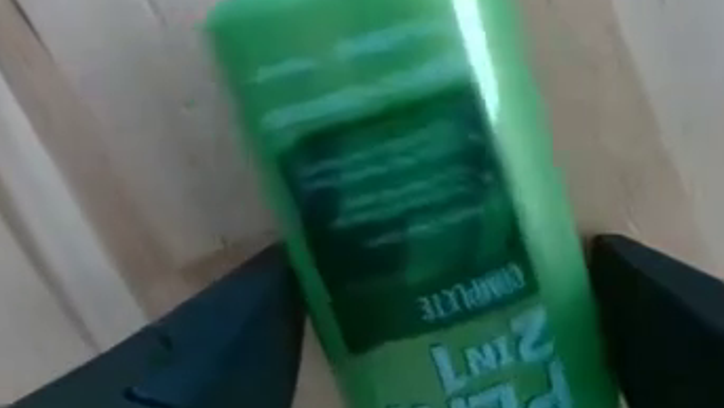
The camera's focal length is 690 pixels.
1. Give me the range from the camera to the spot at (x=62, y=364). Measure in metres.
0.112 m
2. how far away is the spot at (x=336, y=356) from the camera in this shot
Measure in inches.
3.6 in
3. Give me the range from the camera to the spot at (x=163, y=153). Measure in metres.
0.101 m
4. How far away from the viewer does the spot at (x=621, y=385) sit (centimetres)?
9.6 cm
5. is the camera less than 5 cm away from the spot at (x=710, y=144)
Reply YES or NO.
NO
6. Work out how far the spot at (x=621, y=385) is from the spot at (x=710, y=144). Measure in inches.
1.4 in
